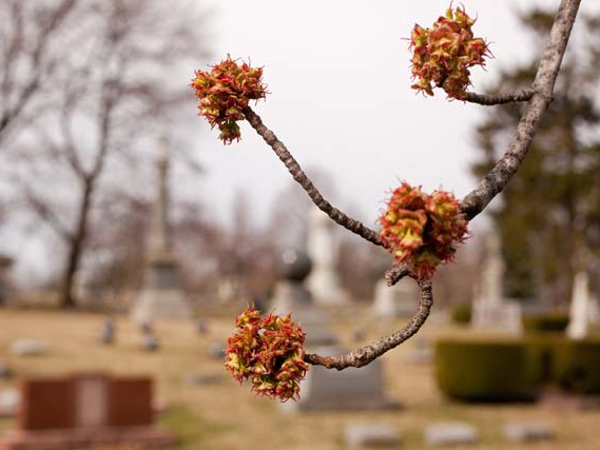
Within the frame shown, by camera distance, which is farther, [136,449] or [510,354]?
[510,354]

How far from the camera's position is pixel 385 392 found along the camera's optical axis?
14888 mm

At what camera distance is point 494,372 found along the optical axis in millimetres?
15211

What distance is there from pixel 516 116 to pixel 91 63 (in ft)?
52.1

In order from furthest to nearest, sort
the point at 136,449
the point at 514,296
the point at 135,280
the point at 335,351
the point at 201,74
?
the point at 135,280, the point at 514,296, the point at 335,351, the point at 136,449, the point at 201,74

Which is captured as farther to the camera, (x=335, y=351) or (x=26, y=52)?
(x=26, y=52)

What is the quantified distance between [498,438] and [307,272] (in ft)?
20.3

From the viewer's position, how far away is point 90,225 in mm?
37599

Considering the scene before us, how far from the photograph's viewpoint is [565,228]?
3380cm

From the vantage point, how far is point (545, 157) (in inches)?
1289

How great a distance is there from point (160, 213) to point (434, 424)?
55.7 feet

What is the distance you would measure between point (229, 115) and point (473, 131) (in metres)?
33.5

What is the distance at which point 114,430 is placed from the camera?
37.9 feet

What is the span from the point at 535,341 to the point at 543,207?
18.6 m

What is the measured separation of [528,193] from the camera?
3359 cm

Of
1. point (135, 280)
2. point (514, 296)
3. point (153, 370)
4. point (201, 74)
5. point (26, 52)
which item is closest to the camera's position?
point (201, 74)

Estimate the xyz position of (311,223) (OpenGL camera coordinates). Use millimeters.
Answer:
(627, 57, -45762)

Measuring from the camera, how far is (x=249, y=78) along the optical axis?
163 centimetres

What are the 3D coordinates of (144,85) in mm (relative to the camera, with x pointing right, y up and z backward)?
(-5966, 5357, -32456)

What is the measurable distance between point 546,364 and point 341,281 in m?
46.4

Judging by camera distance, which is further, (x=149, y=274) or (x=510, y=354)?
(x=149, y=274)

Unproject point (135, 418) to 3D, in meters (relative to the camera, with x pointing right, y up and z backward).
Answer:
(-2.29, -2.70, -11.74)

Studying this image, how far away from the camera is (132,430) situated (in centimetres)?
1160
